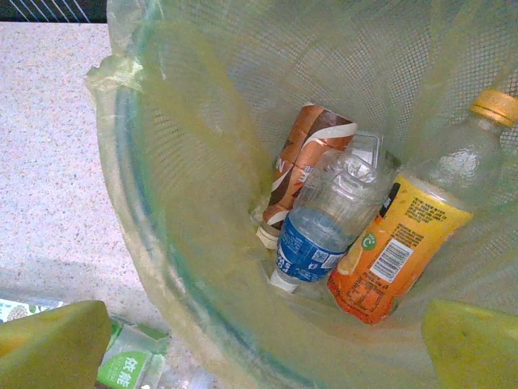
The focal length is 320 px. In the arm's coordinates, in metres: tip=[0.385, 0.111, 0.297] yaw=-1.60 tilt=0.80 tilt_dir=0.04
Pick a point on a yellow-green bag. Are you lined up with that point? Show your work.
Yellow-green bag: at (162, 162)
Going straight down, the gripper lands at: (267, 314)
Gap right in the image ≈ -0.044 m
Gap up in the image ≈ 0.061 m
Image right, in the arm's axes = (cos(yaw), sin(yaw)) = (cos(-1.60), sin(-1.60)) = (-0.029, -1.000)
Image up, in the arm's axes = (-sin(yaw), cos(yaw)) = (1.000, -0.029)
Move = gap right · image right + gap up · image up = -0.044 · (-0.029, -1.000) + 0.061 · (1.000, -0.029) = (0.062, 0.042) m
New position = tip + move = (0.385, 0.111) + (0.062, 0.042) = (0.447, 0.153) m
Distance to move = √(0.062² + 0.042²) = 0.075 m
Lined up (within 0.02 m)? 0.075 ≥ 0.02, so no
